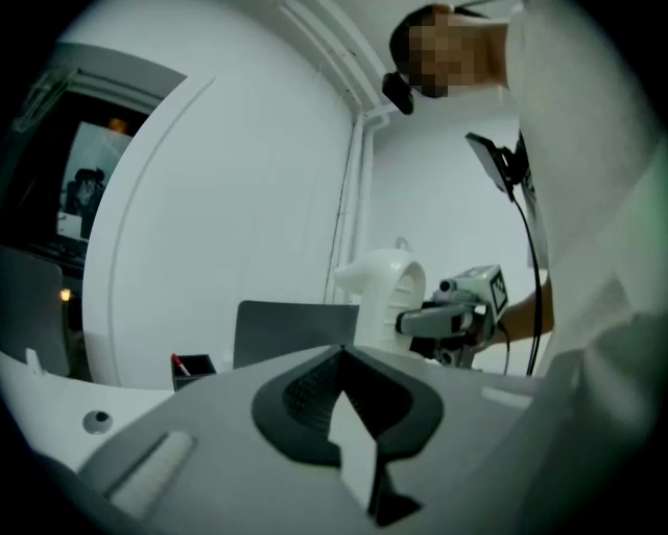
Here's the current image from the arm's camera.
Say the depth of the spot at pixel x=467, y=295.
It's about 180 mm away.
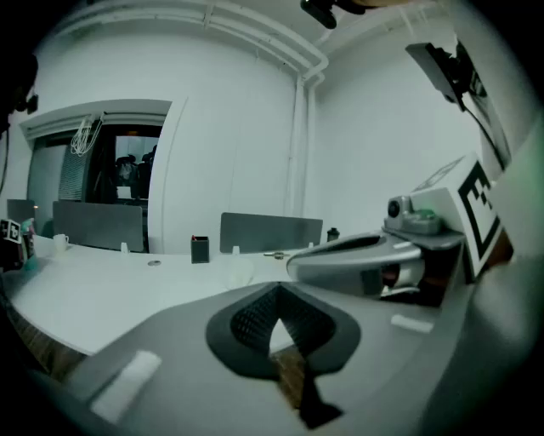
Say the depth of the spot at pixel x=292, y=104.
It's about 1111 mm away.
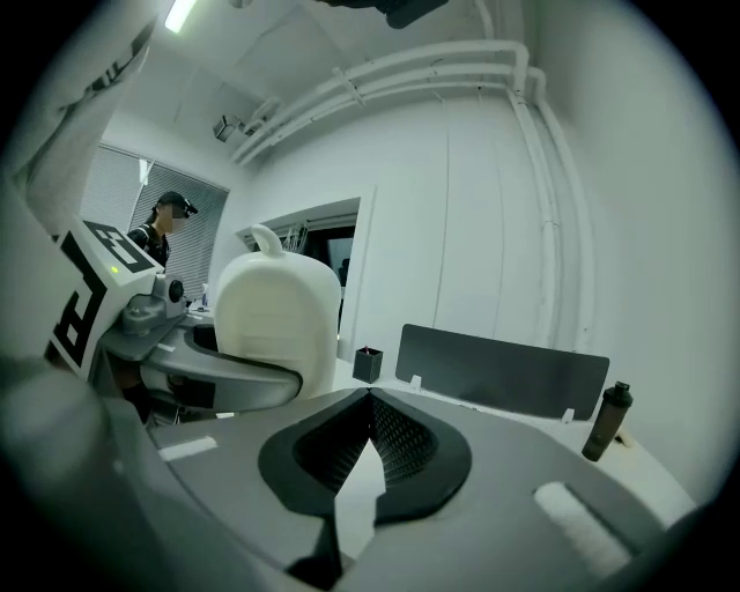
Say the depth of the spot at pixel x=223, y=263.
It's about 1891 mm away.
